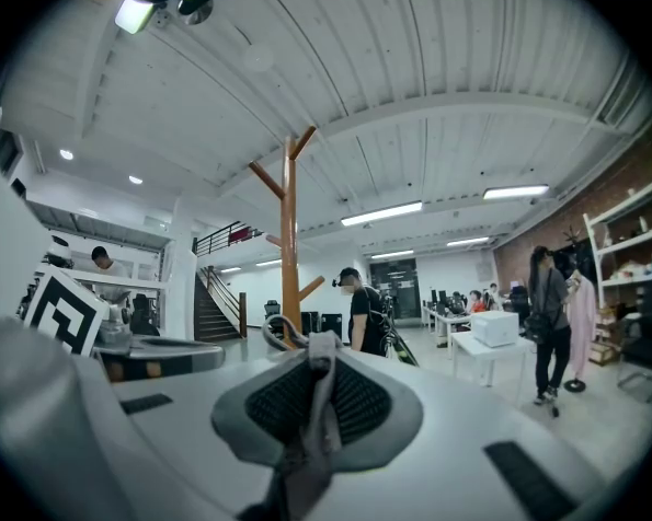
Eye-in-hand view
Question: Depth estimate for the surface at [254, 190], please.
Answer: 225 centimeters

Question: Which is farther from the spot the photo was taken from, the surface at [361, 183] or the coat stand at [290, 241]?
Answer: the surface at [361, 183]

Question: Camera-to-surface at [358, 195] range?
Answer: 258 centimeters

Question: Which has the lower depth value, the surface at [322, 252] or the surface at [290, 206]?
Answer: the surface at [290, 206]

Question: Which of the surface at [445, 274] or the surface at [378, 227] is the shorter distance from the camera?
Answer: the surface at [378, 227]

